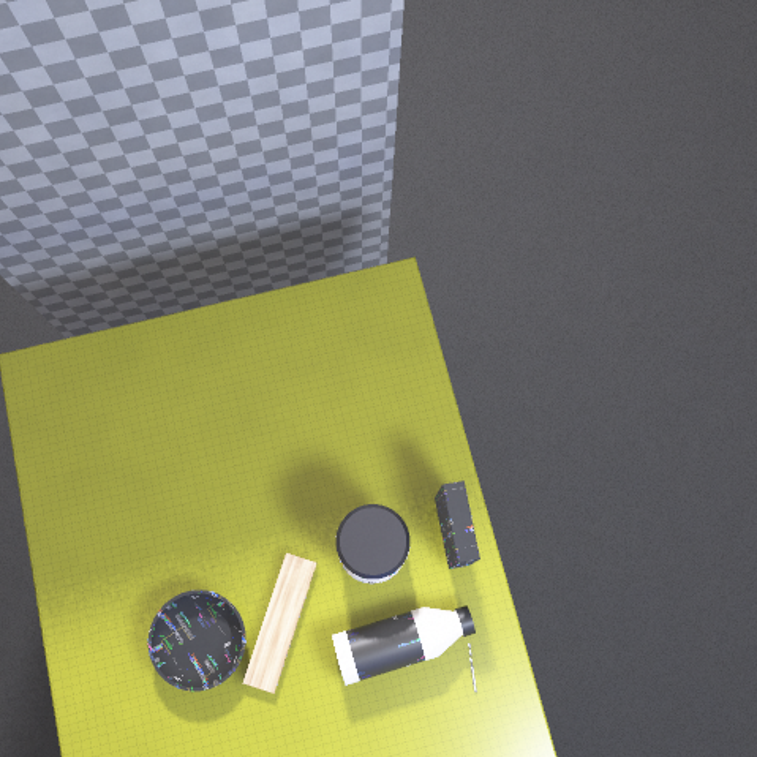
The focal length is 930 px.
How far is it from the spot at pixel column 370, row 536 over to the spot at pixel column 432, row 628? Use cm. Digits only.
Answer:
12
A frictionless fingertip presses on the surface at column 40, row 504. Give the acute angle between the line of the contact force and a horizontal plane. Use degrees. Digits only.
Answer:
90
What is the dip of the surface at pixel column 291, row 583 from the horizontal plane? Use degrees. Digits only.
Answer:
0
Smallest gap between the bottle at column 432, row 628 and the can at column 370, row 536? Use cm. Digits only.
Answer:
4
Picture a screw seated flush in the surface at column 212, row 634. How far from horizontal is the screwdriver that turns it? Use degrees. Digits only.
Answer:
90
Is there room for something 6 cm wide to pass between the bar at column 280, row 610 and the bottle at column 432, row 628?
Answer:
no
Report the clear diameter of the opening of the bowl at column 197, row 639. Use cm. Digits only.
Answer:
9
